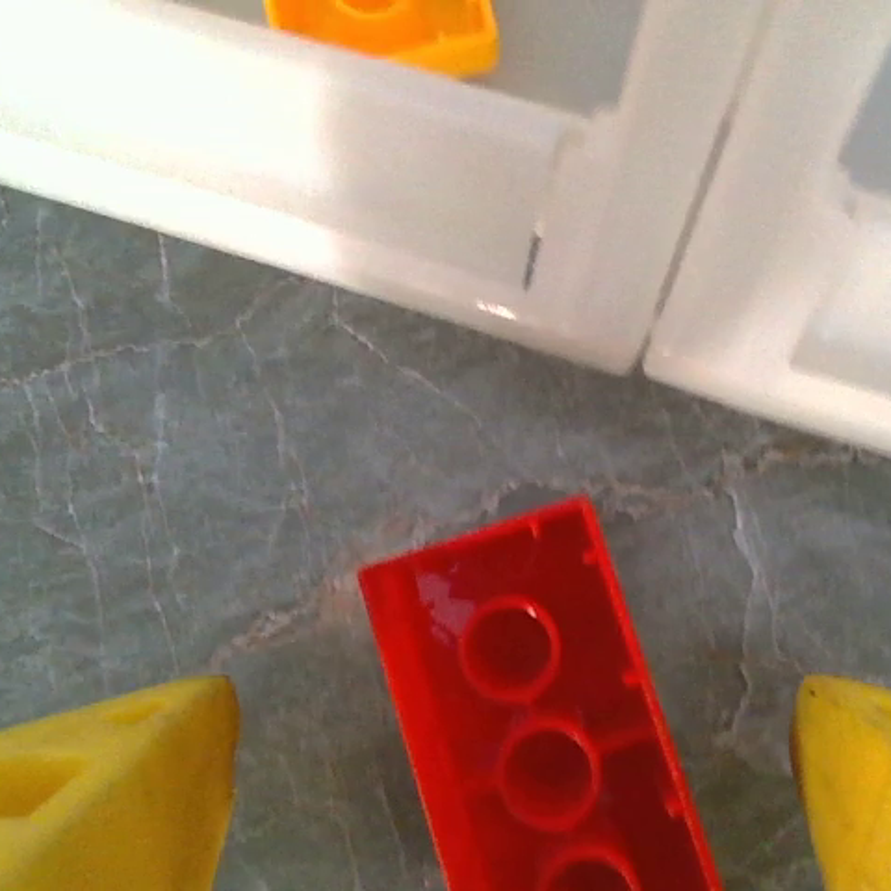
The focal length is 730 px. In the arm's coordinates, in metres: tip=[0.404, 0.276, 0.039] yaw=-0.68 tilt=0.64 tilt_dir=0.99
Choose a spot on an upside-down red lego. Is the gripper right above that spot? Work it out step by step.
Upside-down red lego: pixel (544, 724)
Where the gripper would land: (517, 712)
Gap right in the picture ≈ 0.003 m
Gap up in the picture ≈ -0.001 m
Picture right, in the arm's axes = (cos(yaw), sin(yaw)) = (cos(-0.68), sin(-0.68)) = (0.778, -0.629)
Picture up, in the arm's axes = (-sin(yaw), cos(yaw)) = (0.629, 0.778)
Move = gap right × picture right + gap up × picture up = 0.003 × (0.778, -0.629) + (-0.001) × (0.629, 0.778) = (0.002, -0.003) m
New position = tip + move = (0.404, 0.276) + (0.002, -0.003) = (0.406, 0.273) m
Distance to move = √(0.002² + (-0.003)²) = 0.004 m
Lined up (within 0.02 m)? 0.004 < 0.02, so yes
